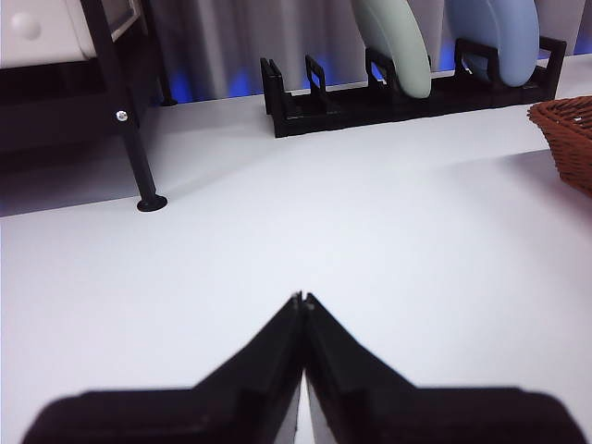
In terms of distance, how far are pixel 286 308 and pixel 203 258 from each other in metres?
0.23

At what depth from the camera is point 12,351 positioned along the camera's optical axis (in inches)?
10.57

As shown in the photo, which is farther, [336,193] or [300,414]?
[336,193]

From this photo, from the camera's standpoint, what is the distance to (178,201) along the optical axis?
0.42 m

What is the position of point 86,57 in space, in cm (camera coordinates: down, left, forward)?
(-13.7, 18.0, 35.0)

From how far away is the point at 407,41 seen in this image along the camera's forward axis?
0.49 meters

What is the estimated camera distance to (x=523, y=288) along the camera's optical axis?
285 millimetres

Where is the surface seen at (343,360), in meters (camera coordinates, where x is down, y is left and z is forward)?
(0.029, -0.008, 0.088)

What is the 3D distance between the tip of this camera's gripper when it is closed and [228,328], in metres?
0.15

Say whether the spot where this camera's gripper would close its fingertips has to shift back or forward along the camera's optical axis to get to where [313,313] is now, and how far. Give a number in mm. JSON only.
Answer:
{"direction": "back", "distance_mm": 20}

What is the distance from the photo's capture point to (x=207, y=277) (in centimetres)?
31.8

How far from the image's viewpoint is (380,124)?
56.7cm

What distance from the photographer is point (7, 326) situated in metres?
0.29

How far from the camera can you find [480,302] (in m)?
0.28

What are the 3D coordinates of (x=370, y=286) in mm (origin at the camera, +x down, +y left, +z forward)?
(45, -48, 297)

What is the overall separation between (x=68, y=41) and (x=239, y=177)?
19.5 centimetres

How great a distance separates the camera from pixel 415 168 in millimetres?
449

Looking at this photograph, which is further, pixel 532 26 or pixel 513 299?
pixel 532 26

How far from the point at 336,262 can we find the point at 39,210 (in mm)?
312

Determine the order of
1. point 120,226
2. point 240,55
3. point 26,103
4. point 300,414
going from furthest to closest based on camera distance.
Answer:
point 240,55
point 120,226
point 26,103
point 300,414

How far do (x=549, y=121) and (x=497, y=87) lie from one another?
0.24 meters

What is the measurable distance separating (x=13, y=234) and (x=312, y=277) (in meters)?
0.29

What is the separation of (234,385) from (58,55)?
0.36 m

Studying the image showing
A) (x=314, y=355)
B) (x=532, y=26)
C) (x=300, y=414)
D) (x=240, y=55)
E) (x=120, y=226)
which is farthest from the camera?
(x=240, y=55)

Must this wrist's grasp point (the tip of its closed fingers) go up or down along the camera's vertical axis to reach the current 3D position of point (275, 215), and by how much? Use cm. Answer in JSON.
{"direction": "up", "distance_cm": 3.4}

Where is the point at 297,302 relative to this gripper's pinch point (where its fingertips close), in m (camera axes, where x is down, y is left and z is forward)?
(-0.004, 0.002, -0.011)

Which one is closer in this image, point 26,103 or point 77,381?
point 77,381
